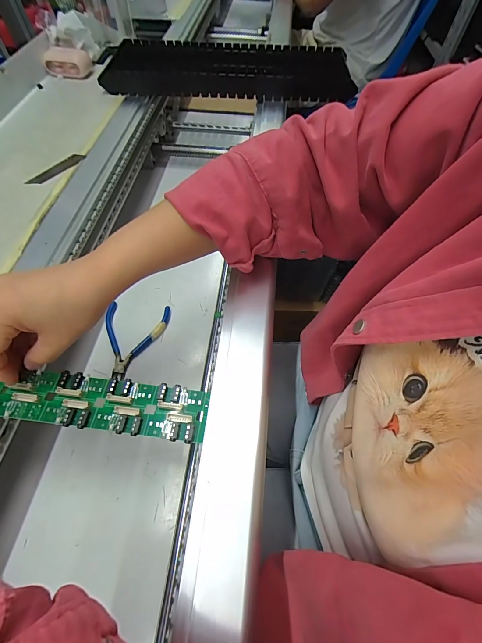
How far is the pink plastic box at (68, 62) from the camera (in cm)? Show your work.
Opposite edges: (42, 60), (93, 65)
Actual span ≈ 8.7 cm
Apparent span = √((93 − 42)² + (65 − 60)²) = 51 px
Focal length ≈ 310 px
Distance = focal length × actual span / apparent span = 310 × 8.7 / 51 = 52.9 cm
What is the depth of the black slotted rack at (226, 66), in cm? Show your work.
Opposite edges: (97, 77), (355, 86)
Actual span ≈ 44.7 cm
Apparent span = √((355 − 97)² + (86 − 77)²) = 258 px
Distance = focal length × actual span / apparent span = 310 × 44.7 / 258 = 53.7 cm
